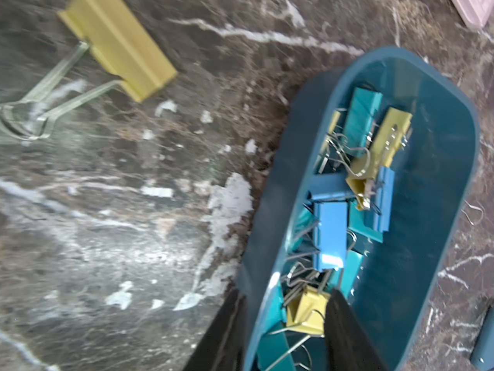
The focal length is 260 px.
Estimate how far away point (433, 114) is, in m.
0.23
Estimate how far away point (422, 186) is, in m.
0.24
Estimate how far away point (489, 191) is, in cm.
38.0
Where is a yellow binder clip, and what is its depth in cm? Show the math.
Pixel: (96, 15)
Edge pixels: (0, 128), (138, 22)
Size in the image = √((138 − 0)² + (128 − 22)²) = 174 px
Actual size ≈ 8.4 cm
Depth = focal length × actual size ÷ size in the image = 260 × 8.4 ÷ 174 = 12.6 cm
